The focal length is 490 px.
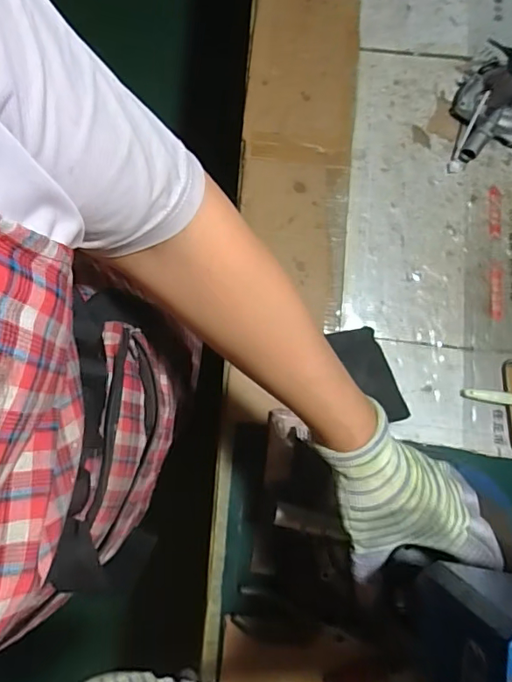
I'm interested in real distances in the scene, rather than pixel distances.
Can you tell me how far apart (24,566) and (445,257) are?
23.90 inches

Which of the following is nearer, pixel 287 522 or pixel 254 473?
pixel 287 522

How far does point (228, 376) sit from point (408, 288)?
26.1cm

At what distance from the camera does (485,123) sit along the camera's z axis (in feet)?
2.130

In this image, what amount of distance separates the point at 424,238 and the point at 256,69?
342 millimetres

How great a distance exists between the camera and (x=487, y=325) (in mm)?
654

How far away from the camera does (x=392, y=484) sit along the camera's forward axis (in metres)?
0.374

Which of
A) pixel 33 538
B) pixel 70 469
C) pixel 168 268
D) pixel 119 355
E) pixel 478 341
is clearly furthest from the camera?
pixel 478 341

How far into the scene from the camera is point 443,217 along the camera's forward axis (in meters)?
0.663

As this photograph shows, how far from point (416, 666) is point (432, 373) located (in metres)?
0.314

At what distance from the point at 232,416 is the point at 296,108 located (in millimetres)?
433

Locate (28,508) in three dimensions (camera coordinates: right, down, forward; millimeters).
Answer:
(-100, 72, 216)

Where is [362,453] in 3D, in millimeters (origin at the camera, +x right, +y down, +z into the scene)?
(74, 78, 360)

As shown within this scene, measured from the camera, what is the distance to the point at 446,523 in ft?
1.261

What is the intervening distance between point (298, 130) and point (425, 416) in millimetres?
416

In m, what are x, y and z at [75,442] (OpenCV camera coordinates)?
(-0.094, 0.052, 0.254)

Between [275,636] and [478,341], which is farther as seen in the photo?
[478,341]

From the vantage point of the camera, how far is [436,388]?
25.12 inches

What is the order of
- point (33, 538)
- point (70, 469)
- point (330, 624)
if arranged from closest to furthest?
point (33, 538), point (70, 469), point (330, 624)

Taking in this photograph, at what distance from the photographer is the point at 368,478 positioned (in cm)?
37.2

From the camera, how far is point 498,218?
0.667 m

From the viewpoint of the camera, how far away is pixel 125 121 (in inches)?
8.41

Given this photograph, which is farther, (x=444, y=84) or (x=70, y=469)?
(x=444, y=84)
